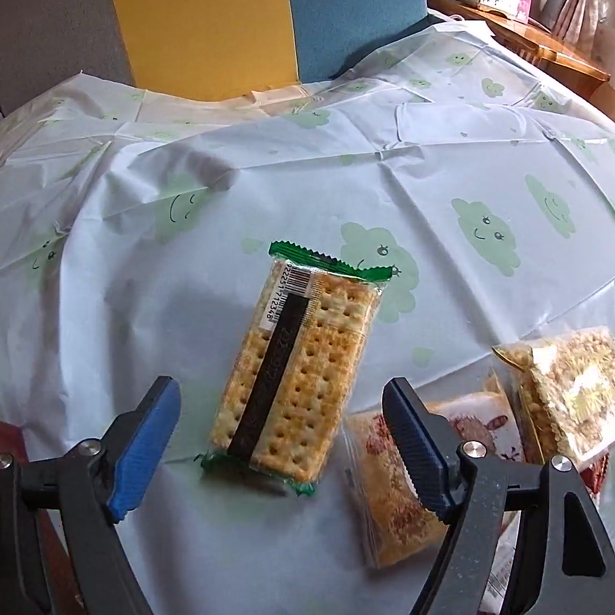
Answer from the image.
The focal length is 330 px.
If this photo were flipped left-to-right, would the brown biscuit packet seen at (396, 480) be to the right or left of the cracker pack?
Left

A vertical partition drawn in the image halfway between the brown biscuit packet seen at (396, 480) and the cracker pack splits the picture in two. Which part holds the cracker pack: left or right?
Left

